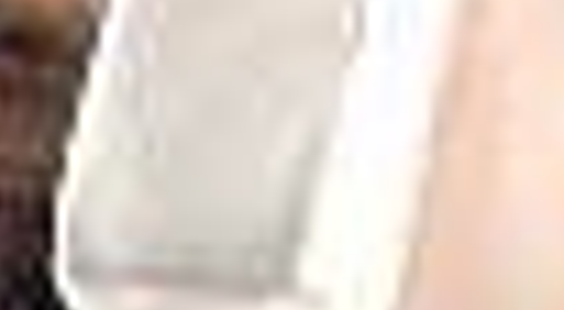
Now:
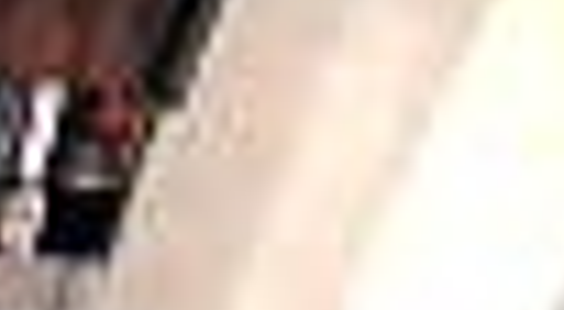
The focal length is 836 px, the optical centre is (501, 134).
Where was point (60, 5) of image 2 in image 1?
out of view
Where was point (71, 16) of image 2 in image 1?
out of view
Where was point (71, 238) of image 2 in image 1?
out of view
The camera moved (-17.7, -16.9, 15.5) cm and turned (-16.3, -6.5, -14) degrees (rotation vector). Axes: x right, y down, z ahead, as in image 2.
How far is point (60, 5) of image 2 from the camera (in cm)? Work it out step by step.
In image 1: out of view, so can't triangulate
Estimated depth ≈ 207.0 cm
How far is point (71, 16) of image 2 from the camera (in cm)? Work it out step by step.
In image 1: out of view, so can't triangulate
Estimated depth ≈ 210.4 cm
